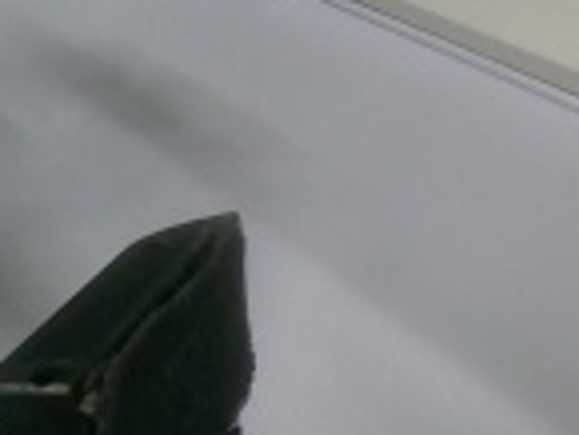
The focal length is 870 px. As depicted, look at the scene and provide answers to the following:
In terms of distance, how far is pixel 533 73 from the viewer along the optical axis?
246 mm

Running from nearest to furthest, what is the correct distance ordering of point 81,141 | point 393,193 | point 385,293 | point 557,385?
1. point 557,385
2. point 385,293
3. point 393,193
4. point 81,141

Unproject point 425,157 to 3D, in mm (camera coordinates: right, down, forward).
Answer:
(39, -17, 246)

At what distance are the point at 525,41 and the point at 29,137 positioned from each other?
0.17m

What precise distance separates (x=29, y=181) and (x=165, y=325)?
228 millimetres

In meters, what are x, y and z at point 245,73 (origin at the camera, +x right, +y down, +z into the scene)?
(-0.013, -0.048, 0.303)

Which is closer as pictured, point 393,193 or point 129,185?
point 393,193

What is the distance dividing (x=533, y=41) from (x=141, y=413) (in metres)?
0.20

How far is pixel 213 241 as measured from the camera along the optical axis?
0.09 metres

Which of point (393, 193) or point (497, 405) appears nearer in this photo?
point (497, 405)

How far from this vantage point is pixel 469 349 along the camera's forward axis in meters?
0.20

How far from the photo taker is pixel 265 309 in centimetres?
22.6

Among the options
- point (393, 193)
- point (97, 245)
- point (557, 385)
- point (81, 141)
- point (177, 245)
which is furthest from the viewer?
point (81, 141)

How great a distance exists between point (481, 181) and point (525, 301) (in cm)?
4.5

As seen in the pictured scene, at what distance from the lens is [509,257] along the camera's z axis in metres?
0.21

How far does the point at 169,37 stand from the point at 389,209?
134 millimetres

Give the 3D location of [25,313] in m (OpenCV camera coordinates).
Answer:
(-0.068, 0.026, 0.252)

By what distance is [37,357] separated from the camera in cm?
7.3

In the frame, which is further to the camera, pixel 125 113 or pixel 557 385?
pixel 125 113

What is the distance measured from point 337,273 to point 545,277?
5.4cm

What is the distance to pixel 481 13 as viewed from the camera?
0.864 ft

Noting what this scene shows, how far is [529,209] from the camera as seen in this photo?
0.22 metres

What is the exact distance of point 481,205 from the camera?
22.7 cm
